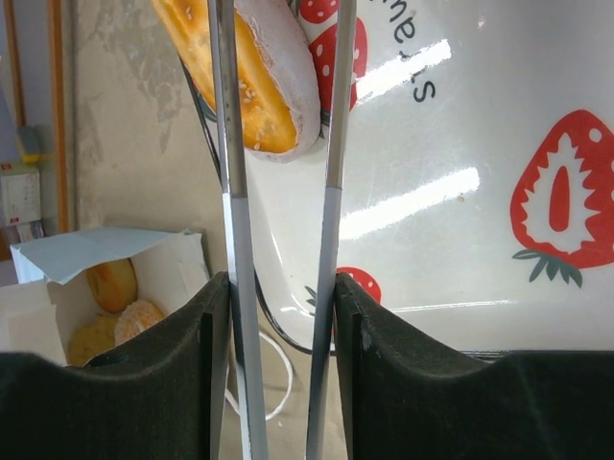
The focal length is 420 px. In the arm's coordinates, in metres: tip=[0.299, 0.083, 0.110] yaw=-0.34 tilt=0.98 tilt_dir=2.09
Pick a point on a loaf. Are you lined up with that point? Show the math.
Loaf: pixel (258, 76)
Where the gripper would land, going straight down: (424, 226)
Gap right in the image ≈ -0.078 m
Gap up in the image ≈ 0.073 m
Image right, in the arm's axes = (cos(yaw), sin(yaw)) = (cos(-0.34), sin(-0.34)) = (0.943, -0.333)
Image up, in the arm's axes = (-sin(yaw), cos(yaw)) = (0.333, 0.943)
Move = gap right * image right + gap up * image up = -0.078 * (0.943, -0.333) + 0.073 * (0.333, 0.943) = (-0.049, 0.095) m
Target = tip + move = (0.299, 0.083) + (-0.049, 0.095) = (0.250, 0.178) m
Length of the move = sqrt((-0.049)^2 + 0.095^2) = 0.107 m
Lined up (within 0.02 m)? 0.107 >= 0.02, so no
